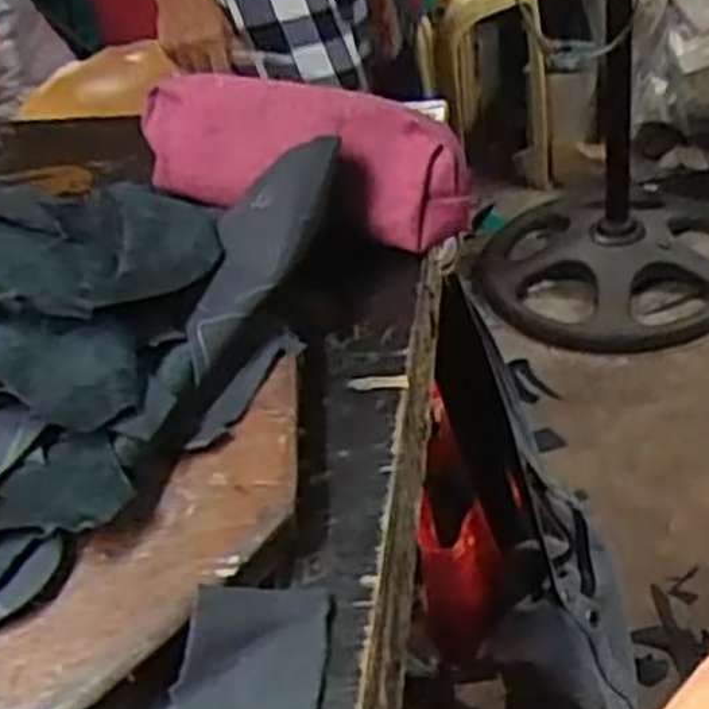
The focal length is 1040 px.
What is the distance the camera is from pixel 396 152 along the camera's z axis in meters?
0.62

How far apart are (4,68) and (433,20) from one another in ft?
2.85

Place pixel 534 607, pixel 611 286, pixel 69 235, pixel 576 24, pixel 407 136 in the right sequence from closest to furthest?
pixel 69 235, pixel 407 136, pixel 534 607, pixel 611 286, pixel 576 24

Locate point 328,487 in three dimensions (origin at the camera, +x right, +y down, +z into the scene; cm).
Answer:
(-1.2, 6.1, 47.8)

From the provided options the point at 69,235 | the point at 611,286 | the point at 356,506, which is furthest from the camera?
the point at 611,286

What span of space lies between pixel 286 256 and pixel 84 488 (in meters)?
0.18

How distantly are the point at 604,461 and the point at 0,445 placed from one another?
1.14 meters

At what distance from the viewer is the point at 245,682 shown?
397 mm

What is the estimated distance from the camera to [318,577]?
0.44m

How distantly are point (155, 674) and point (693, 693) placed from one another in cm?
20.6

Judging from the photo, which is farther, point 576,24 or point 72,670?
point 576,24

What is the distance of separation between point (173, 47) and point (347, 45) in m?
0.22

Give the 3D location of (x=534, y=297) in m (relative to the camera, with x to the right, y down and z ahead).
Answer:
(0.309, -0.098, 1.776)

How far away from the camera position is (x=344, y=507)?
0.47 metres

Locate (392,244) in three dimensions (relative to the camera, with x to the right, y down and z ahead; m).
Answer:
(0.023, -0.065, 0.622)

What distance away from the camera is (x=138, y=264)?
536 millimetres

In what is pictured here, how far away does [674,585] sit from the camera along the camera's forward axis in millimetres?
1295

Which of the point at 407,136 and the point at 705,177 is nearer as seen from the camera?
the point at 407,136

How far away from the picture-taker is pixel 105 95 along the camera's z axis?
53.59 inches

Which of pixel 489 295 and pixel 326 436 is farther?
pixel 489 295

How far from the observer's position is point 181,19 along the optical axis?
4.066 ft

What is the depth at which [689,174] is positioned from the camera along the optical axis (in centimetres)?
200.6

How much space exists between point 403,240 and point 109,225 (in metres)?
0.17
